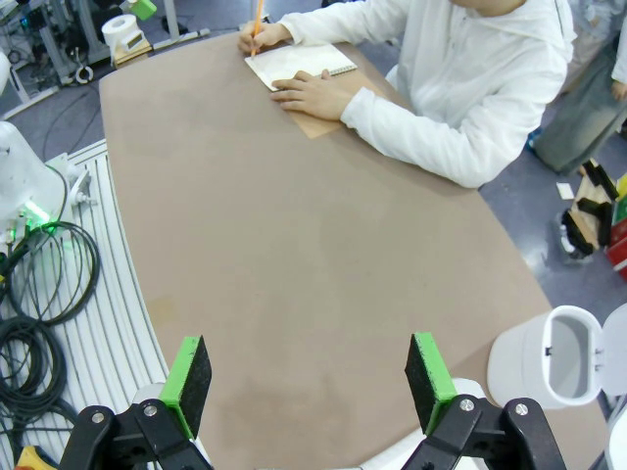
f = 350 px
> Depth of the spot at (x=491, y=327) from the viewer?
50.5cm
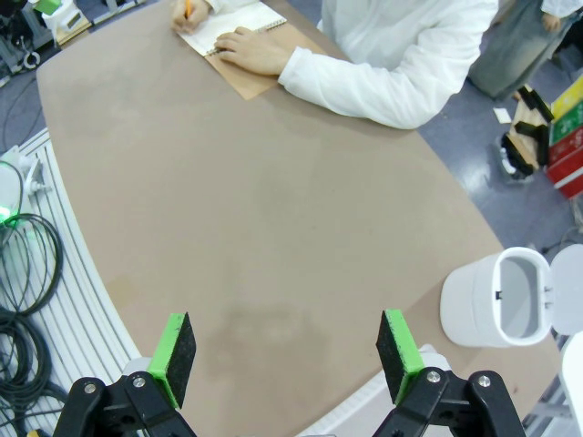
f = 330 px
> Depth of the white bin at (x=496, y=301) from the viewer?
35.3cm
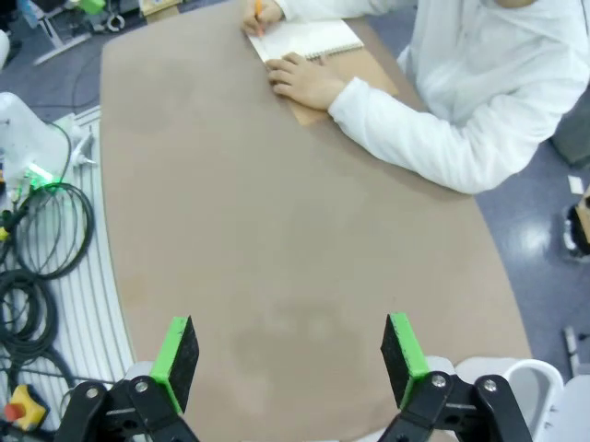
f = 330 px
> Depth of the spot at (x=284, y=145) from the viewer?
53.7cm
